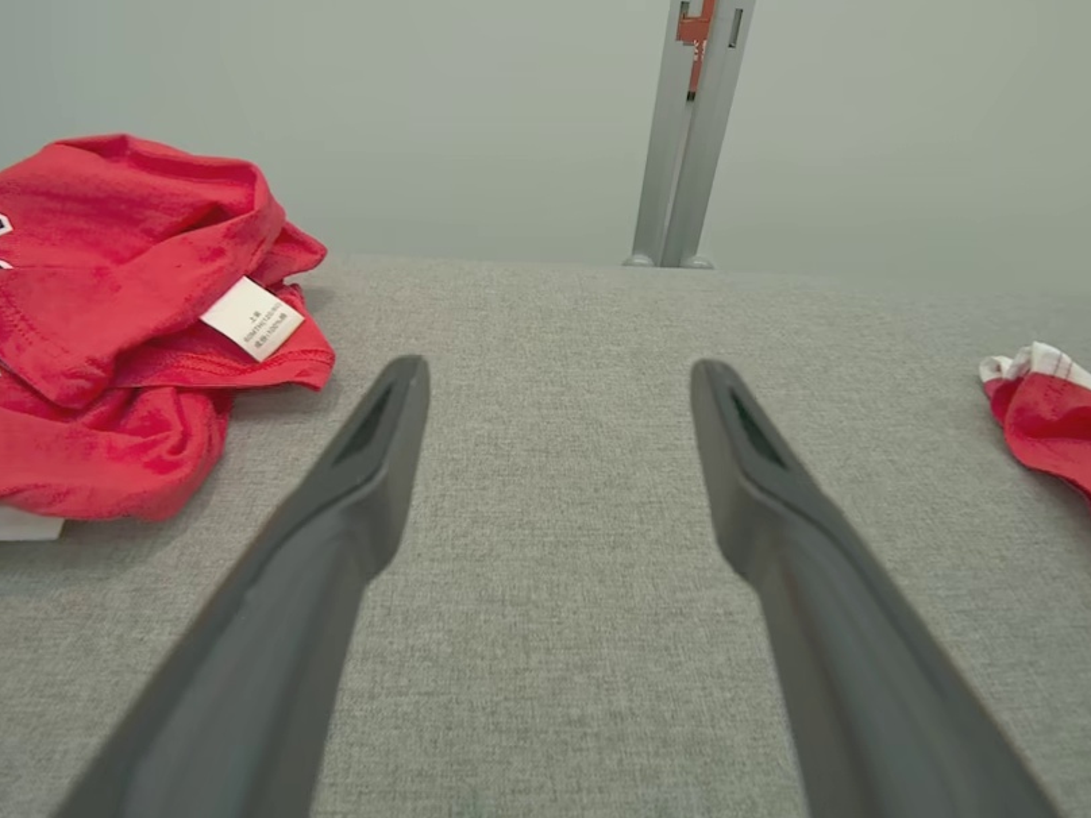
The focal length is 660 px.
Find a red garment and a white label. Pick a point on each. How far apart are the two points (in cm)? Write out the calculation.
Red garment: at (26, 419), depth ≈ 21.1 cm
White label: at (247, 315), depth ≈ 27.1 cm
Offset across the image ≈ 6.0 cm
Depth offset = 27.1 - 21.1 = 6.0 cm
Straight-line distance = √(offset across the image² + depth offset²) = √(6.0² + 6.0²) = 8.5 cm
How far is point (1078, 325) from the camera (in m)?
0.405
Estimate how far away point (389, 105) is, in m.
0.643
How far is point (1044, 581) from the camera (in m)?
0.226
